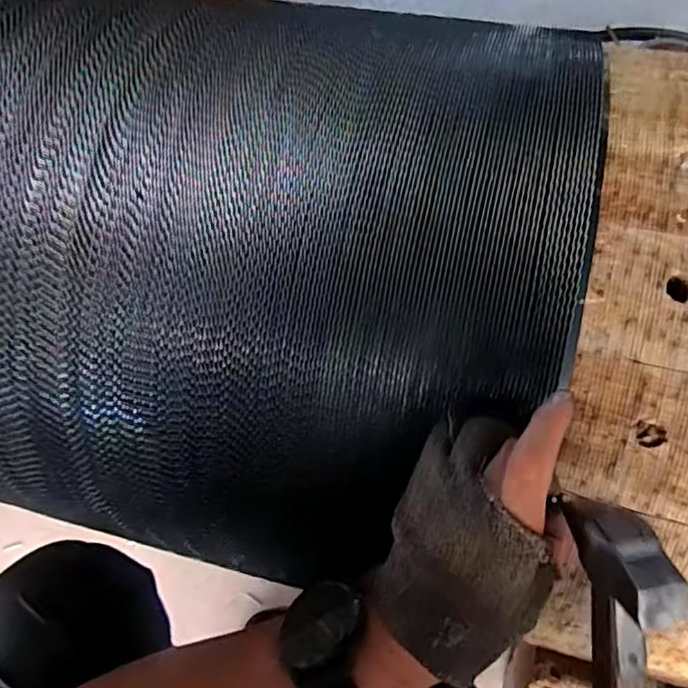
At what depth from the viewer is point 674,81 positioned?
36.2 centimetres

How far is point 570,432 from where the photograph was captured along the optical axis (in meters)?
0.32

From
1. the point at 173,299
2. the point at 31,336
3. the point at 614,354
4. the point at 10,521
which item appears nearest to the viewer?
the point at 614,354

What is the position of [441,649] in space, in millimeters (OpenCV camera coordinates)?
(48, 146, 263)

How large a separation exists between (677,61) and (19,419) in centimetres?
57.7

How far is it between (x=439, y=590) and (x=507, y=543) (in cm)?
4.2

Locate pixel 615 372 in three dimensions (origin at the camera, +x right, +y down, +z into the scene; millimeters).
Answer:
(162, 17, 310)

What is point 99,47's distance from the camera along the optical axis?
1.401 ft

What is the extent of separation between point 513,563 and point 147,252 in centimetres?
29.4

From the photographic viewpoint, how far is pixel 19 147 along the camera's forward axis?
40.2 cm

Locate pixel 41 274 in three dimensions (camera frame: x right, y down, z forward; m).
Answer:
(-0.207, -0.049, 0.394)

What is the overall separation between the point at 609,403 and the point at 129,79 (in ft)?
1.32

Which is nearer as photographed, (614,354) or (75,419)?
(614,354)

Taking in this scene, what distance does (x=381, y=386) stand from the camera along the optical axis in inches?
19.34

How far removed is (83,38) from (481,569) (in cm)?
47.3

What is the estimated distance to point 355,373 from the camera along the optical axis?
47.0cm

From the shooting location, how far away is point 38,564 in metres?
0.58

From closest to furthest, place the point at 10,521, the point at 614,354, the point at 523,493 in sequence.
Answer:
the point at 523,493, the point at 614,354, the point at 10,521

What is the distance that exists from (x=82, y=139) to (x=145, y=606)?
1.508 feet

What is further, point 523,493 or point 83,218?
point 83,218

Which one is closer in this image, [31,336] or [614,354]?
[614,354]

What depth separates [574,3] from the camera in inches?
66.33

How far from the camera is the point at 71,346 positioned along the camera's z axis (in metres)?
0.40
